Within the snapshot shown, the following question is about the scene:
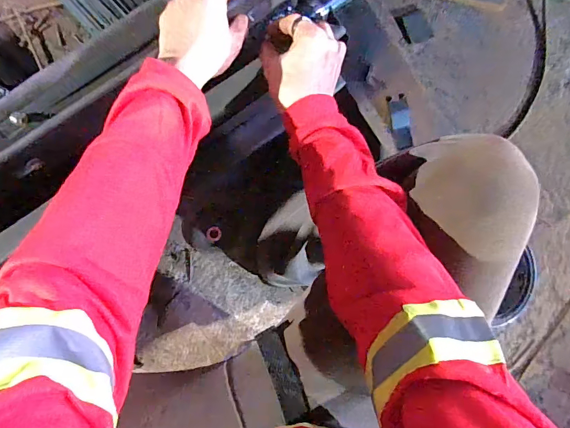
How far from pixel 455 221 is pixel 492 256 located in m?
0.045

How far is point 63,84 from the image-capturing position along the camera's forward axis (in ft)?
1.490

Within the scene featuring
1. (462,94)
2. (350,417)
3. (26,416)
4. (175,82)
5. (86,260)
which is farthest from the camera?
(462,94)

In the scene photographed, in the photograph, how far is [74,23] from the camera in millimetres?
730

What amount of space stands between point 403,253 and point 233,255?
47.5cm

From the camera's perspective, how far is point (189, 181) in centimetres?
73.0

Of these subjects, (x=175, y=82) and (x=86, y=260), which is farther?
(x=175, y=82)

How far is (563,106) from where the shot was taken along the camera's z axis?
2.716 feet

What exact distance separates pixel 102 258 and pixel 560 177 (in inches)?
36.39

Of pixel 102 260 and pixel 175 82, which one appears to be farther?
pixel 175 82

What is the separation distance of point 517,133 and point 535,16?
0.242m

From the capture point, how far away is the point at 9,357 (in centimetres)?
20.6

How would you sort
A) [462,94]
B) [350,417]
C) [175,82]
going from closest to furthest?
1. [175,82]
2. [350,417]
3. [462,94]

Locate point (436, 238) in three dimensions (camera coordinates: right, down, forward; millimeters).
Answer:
(138, 22, 351)

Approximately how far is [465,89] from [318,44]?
574 mm

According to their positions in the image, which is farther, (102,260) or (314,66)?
(314,66)

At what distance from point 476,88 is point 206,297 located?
2.308 ft

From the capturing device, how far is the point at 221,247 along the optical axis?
750mm

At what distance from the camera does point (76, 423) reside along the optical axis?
19.9 cm

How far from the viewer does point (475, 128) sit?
0.810m

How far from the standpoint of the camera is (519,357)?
0.809 metres

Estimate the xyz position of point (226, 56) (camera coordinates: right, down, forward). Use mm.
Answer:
(-60, -160, 398)

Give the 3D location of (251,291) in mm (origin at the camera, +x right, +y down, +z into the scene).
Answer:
(-65, 151, 754)
